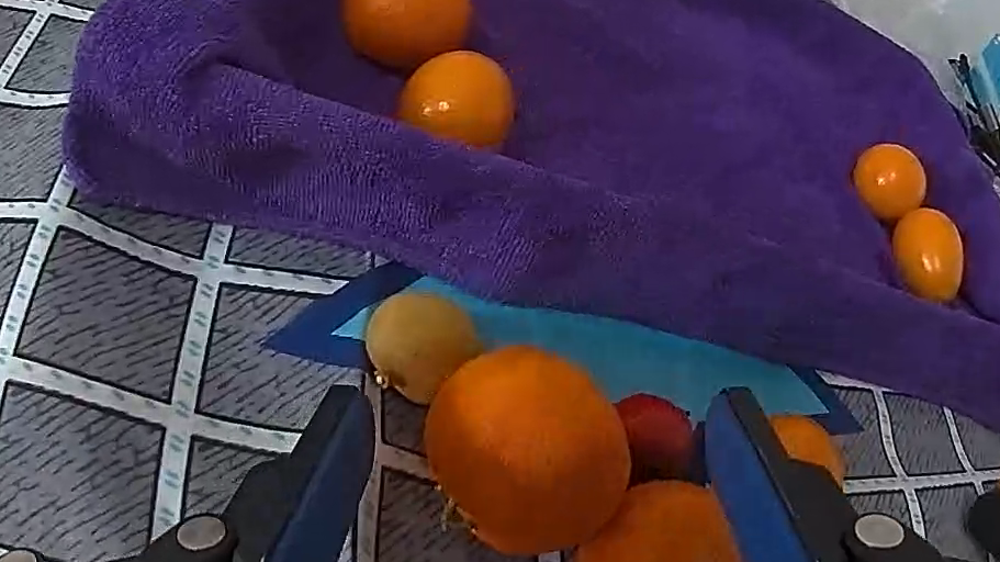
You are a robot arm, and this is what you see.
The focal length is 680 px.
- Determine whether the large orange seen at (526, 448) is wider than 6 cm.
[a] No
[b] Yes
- a
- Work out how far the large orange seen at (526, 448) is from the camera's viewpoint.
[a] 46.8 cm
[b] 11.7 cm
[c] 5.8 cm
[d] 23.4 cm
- b
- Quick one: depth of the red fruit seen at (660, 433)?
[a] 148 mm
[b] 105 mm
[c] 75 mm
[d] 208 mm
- a
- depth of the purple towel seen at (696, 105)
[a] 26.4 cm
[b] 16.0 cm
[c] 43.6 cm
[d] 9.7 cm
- a
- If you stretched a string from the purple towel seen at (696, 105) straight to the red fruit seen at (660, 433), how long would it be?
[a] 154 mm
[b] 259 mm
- a
